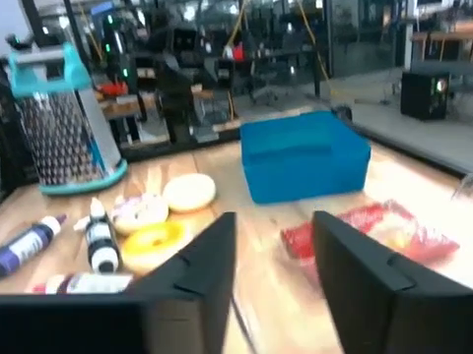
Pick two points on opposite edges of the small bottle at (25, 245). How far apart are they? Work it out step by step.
True span ≈ 3.1 cm
Opposite edges: (19, 235), (32, 256)
Apparent span = √((32 - 19)² + (256 - 235)²) = 25 px
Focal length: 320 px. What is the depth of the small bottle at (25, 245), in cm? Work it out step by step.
Depth = focal length × true span / apparent span = 320 × 3.1 / 25 = 39.7 cm
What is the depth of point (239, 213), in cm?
46.2
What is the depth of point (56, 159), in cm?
56.4
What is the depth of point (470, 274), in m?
0.302
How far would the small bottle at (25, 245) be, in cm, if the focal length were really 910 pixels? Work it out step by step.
Depth = focal length × true span / apparent span = 910 × 3.1 / 25 = 112.8 cm
